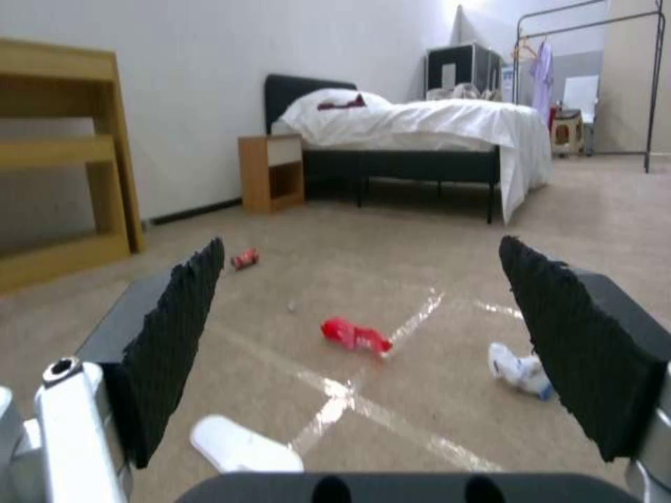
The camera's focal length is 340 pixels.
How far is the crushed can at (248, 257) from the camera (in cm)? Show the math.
Physical size ~ 12.8 cm
Opposite edges: (234, 266), (258, 252)
Apparent size = sqrt((258 - 234)**2 + (266 - 252)**2) = 28 px
Depth = focal length * physical size / apparent size = 340 * 12.8 / 28 = 155.4 cm
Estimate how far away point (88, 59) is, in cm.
161.2
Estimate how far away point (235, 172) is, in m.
2.88
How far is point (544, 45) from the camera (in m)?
3.90
